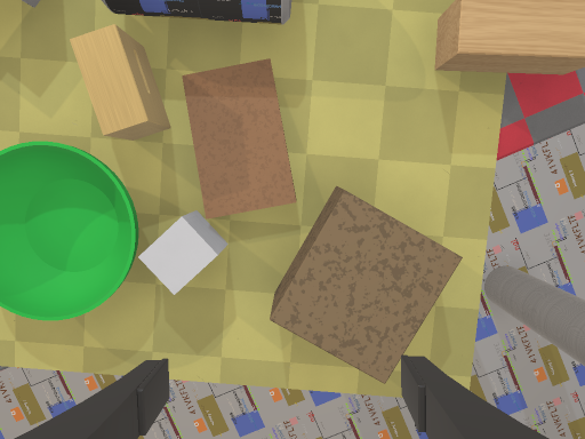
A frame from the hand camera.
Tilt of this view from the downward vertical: 6°
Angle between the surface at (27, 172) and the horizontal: 49°
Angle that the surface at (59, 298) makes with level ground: 57°
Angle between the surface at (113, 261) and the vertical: 47°
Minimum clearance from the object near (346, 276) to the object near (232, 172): 0.8 in
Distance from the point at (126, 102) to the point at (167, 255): 4.0 in
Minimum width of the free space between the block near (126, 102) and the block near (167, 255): 2.5 in
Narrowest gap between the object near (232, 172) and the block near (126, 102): 0.6 in
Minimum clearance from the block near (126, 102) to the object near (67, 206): 0.7 in
